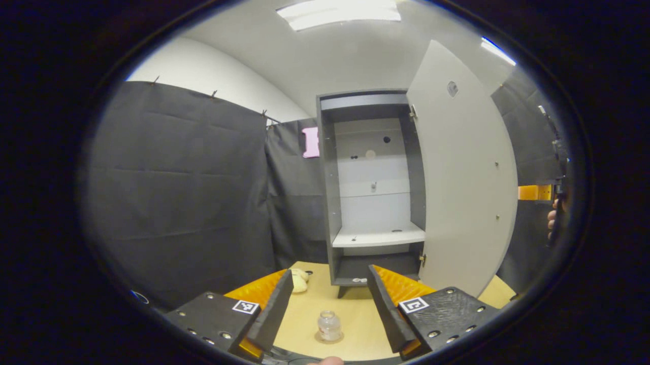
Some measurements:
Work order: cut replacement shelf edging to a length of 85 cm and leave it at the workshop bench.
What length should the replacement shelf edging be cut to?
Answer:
The edging should be cut to 85 cm.
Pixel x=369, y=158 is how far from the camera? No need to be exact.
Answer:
84 centimeters
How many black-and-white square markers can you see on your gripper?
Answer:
There are two square markers, one on each side of the gripper.
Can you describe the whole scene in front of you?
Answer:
A grey cabinet with its pale door swung open stands on a light wooden table, with dark curtains hanging around it. A small clear object and a pale yellow item sit on the table, and the two jaws of my gripper reach in from the bottom. Bright ceiling lights shine overhead.
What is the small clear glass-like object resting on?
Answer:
It is resting on the light wooden table surface.
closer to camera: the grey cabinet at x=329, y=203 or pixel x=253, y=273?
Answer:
the grey cabinet at x=329, y=203
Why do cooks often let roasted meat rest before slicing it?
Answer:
Resting helps the meat hold on to more of its juices when it is cut.
